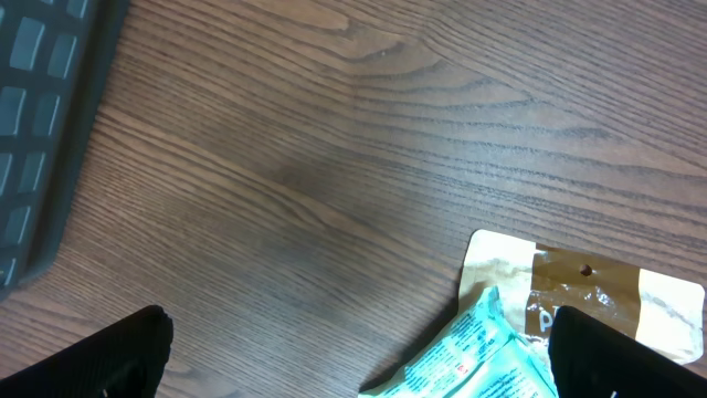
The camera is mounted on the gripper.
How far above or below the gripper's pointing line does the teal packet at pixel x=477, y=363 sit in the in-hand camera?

11.7 centimetres down.

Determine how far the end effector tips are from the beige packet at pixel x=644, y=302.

24.3 centimetres.

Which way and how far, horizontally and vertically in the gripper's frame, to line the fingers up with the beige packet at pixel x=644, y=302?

19.5 centimetres right; 9.3 centimetres down.

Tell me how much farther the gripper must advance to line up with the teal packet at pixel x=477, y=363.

8.5 centimetres.

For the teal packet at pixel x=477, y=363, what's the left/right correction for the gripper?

7.8 centimetres right.

